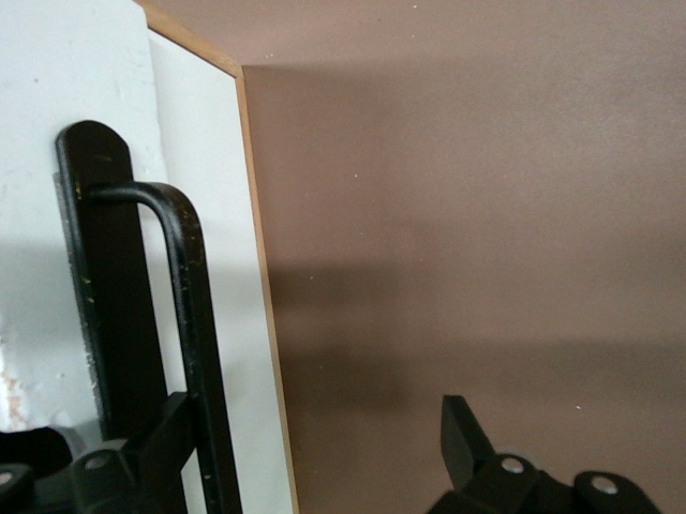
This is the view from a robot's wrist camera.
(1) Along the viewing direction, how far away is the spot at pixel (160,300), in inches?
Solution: 6.6 in
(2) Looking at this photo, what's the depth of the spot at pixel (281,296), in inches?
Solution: 12.0 in
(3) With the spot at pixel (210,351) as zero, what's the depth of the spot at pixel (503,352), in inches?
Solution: 4.9 in
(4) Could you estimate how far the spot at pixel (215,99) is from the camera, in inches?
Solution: 9.4 in
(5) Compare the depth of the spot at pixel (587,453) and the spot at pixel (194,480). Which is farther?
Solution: The spot at pixel (587,453)
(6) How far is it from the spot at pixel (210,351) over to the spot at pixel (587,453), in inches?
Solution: 10.0 in
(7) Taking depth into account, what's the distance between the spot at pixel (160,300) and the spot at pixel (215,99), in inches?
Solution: 5.2 in
